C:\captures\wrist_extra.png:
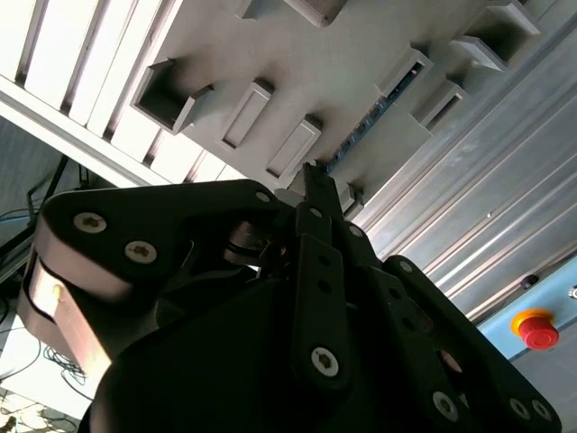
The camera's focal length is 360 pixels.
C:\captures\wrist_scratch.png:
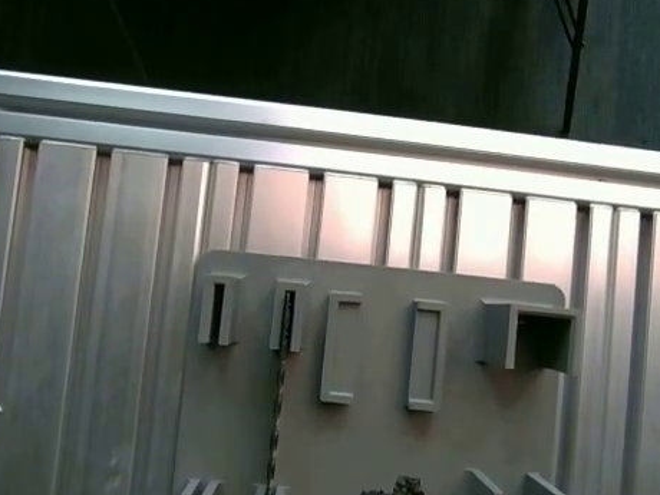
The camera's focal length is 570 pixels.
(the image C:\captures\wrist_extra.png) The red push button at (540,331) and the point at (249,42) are three hundred forty-four millimetres apart.
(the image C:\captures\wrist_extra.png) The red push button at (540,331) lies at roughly three hundred twelve millimetres from the camera.
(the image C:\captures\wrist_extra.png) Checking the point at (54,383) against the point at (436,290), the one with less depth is the point at (436,290).
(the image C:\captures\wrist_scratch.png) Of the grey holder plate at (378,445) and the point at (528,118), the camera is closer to the grey holder plate at (378,445).
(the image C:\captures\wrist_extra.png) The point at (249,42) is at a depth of two hundred sixty millimetres.
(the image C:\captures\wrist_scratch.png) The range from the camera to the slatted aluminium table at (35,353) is three hundred nine millimetres.
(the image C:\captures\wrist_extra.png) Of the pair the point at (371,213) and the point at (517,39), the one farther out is the point at (371,213).
